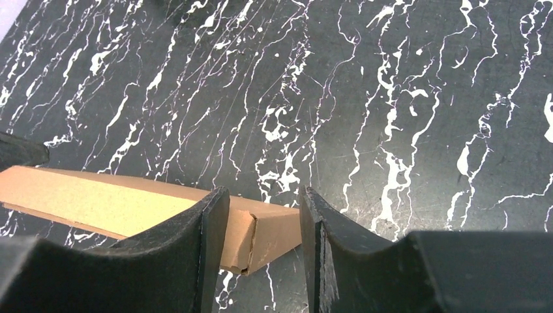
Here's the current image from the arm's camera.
(1) Which sits closer to the camera, point column 55, row 180 or point column 15, row 281, in this frame?
Solution: point column 15, row 281
(2) Order point column 297, row 141 and point column 90, row 27 by distance to the camera: which is closest?
Solution: point column 297, row 141
(3) Depth-wise, point column 246, row 293 or point column 21, row 62: which comes first?
Solution: point column 246, row 293
(4) Camera-to-point column 47, row 50 range? (Unit: meters) Leave out the unit.
Solution: 0.468
